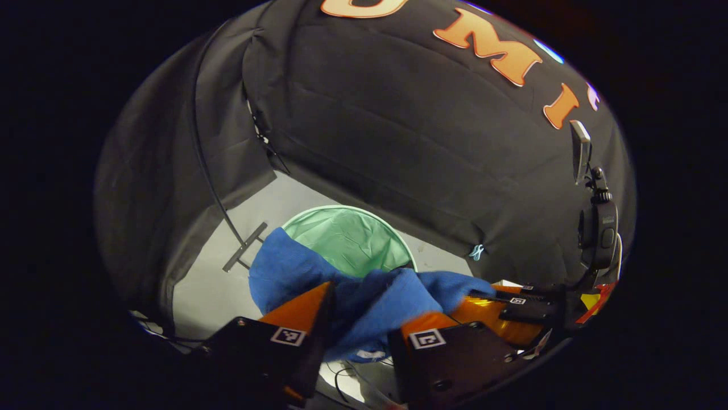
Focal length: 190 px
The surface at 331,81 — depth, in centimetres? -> 46.9 cm
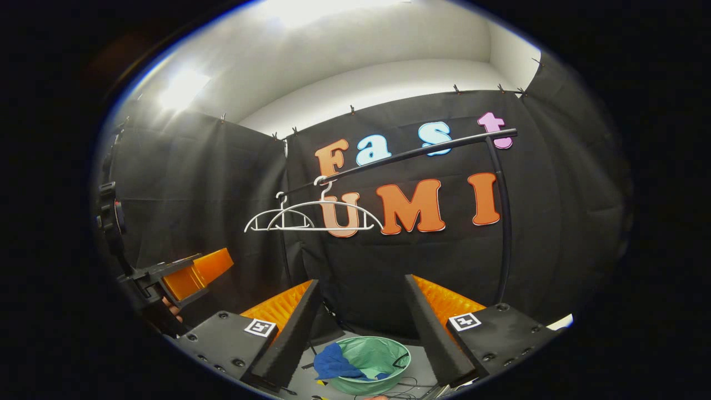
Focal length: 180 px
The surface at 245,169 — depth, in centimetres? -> 97.5 cm
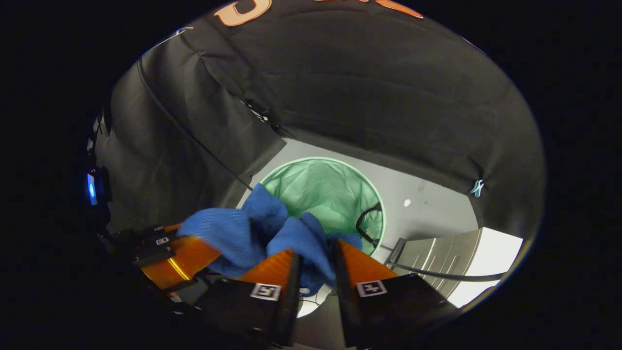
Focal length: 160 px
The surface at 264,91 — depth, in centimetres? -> 66.1 cm
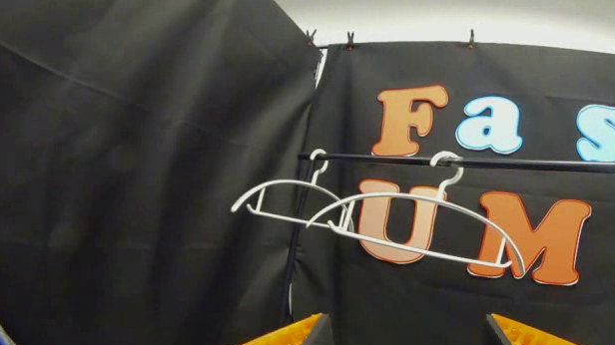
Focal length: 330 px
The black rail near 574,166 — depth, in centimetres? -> 32.7 cm
